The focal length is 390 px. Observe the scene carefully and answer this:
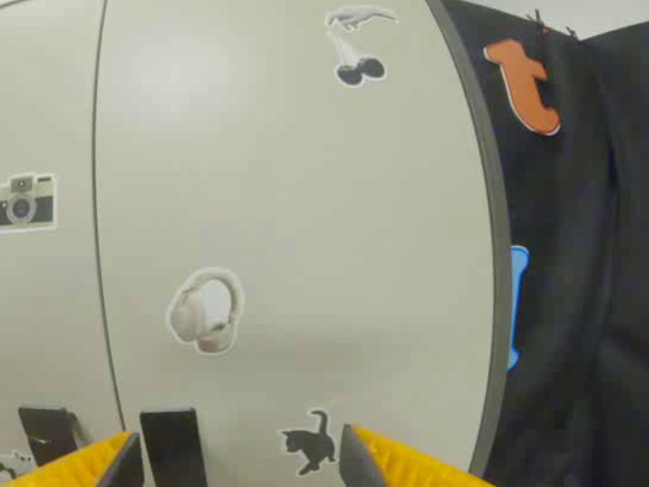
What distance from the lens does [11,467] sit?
0.510 ft

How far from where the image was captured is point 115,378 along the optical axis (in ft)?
0.60

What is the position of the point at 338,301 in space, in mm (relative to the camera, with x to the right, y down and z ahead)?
(9, 38, 218)

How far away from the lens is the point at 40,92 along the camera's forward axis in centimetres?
17.6

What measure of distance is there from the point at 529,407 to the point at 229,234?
86.1 centimetres

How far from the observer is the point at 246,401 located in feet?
0.66

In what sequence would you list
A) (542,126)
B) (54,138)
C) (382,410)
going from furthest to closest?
(542,126) → (382,410) → (54,138)

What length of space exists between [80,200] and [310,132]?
141mm

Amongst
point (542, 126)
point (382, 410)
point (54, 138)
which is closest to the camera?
point (54, 138)

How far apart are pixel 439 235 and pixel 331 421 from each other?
5.79 inches

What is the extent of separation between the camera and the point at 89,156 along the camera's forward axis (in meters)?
0.18

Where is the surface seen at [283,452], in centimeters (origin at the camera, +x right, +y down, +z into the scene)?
(-1.9, 14.8, 20.6)

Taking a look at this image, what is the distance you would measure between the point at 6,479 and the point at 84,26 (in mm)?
381

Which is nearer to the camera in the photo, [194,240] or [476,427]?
[194,240]

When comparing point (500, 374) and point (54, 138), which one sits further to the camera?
point (500, 374)

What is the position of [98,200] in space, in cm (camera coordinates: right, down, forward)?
(-12.3, -3.0, 18.6)

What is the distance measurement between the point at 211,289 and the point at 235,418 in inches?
3.50

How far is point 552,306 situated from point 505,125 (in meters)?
0.43

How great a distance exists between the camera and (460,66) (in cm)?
25.3

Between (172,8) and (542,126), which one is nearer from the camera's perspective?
(172,8)

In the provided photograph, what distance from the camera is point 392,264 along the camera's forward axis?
22.8cm

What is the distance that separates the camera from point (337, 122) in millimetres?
224

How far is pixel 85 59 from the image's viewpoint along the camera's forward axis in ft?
0.61
